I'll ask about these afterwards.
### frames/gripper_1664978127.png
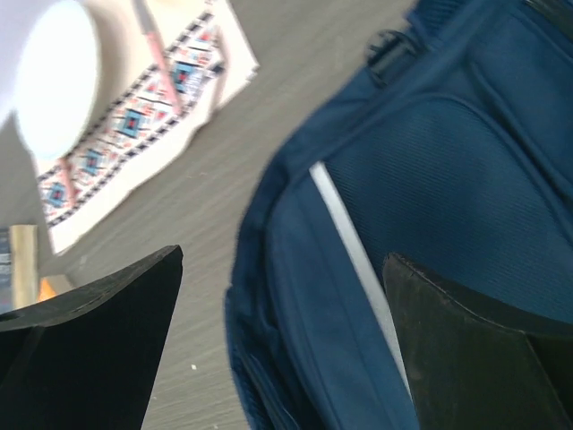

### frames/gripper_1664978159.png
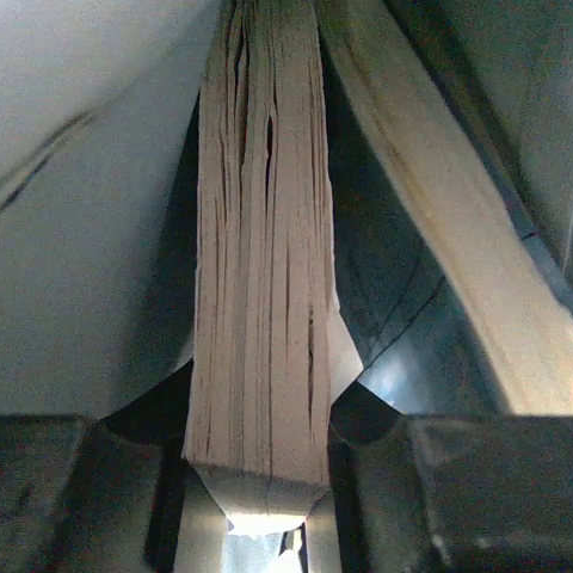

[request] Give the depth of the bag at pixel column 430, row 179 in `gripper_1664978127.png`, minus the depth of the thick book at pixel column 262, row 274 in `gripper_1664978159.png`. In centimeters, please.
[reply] 10.8
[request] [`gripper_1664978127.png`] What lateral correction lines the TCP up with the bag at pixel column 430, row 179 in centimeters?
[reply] right 8.2
